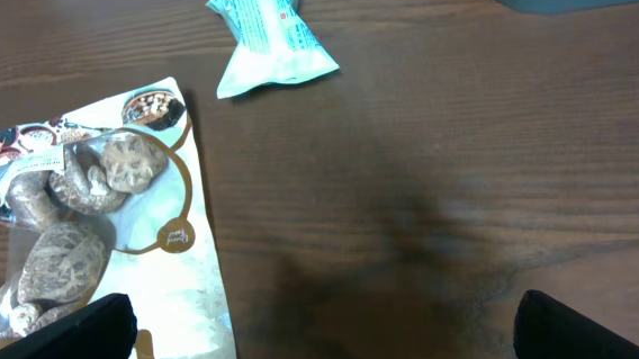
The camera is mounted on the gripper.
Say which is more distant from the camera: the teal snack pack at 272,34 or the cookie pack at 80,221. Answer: the teal snack pack
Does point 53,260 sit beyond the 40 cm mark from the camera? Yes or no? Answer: no
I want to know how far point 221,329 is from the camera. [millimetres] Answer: about 197 mm
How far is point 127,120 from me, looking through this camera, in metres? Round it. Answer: about 0.25 m
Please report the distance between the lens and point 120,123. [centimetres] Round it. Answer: about 25 cm
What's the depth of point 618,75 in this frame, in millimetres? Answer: about 234 mm
